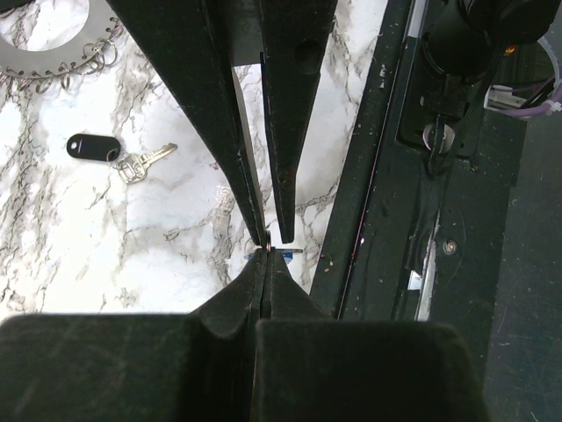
Does the black tag @ (86, 147) appear on the right-hand side relative to the gripper?
No
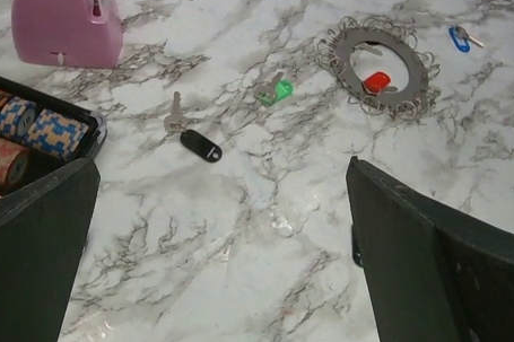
Does the silver key @ (175, 123) appear on the right-hand side relative to the gripper?
No
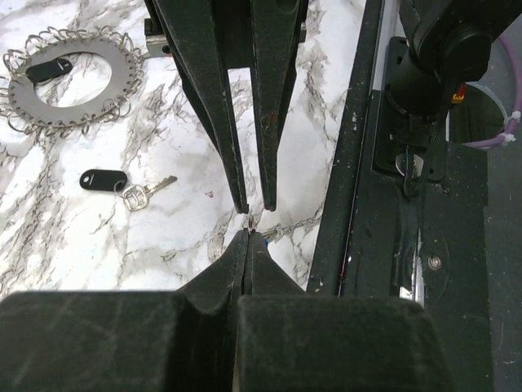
Does the black tag @ (95, 179) appear on the right-hand side relative to the gripper?
No
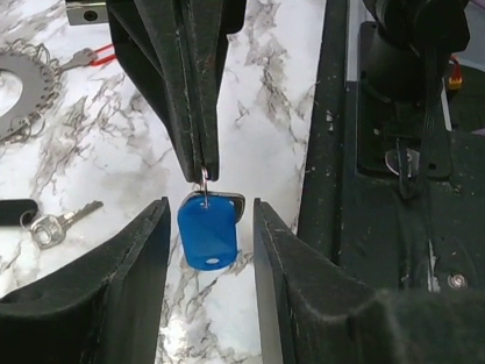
Does the black tag @ (0, 212) appear on the right-hand side relative to the gripper?
No
